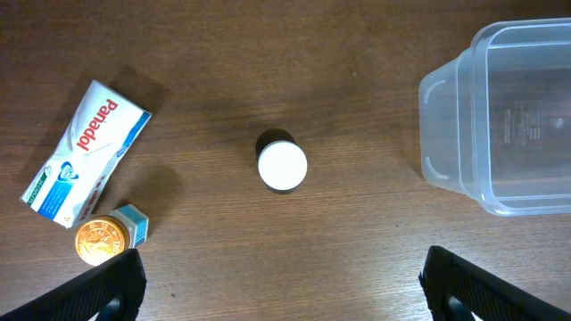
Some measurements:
Q1. From the tips of the fingers, how far is it to the container seen at (488, 152), in inches? Answer in JSON.
A1. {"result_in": 6.9}

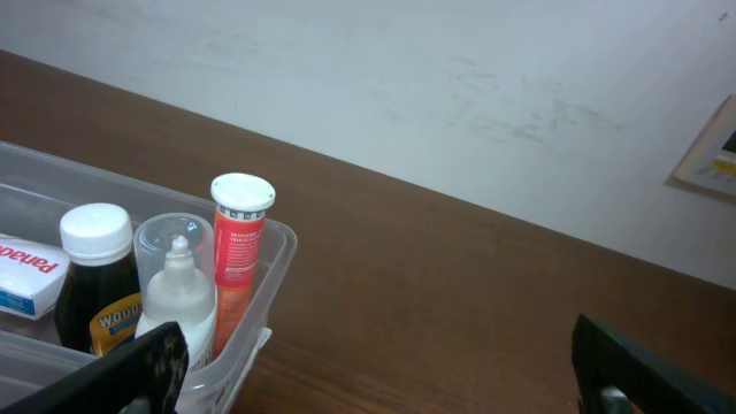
Q2. From the tips of the fingers, how far is it to the container seen at (50, 184), in inches? Answer in JSON.
A2. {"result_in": 11.3}

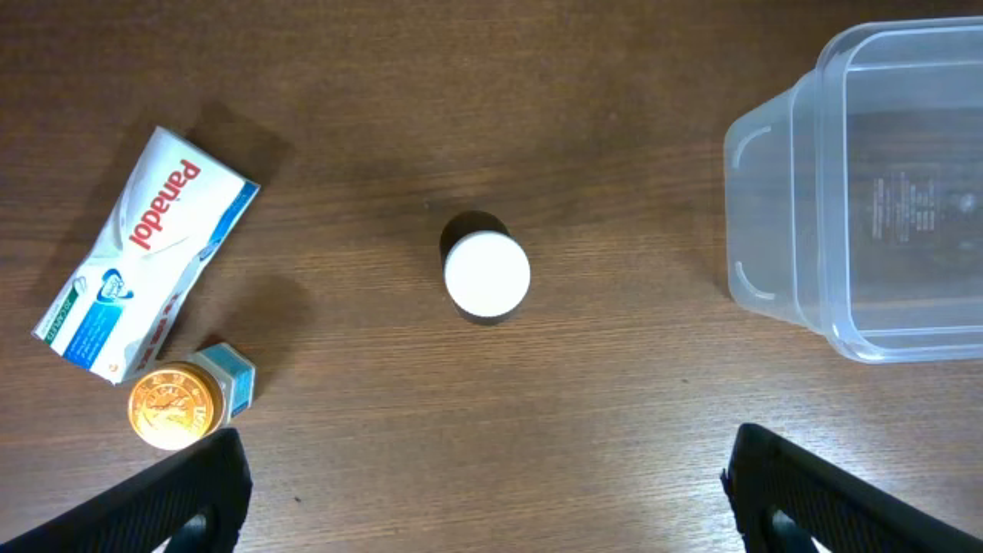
Q3. From the tips of the fingers, how far is it to the container seen at (896, 208), in inches? Answer in JSON.
A3. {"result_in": 12.8}

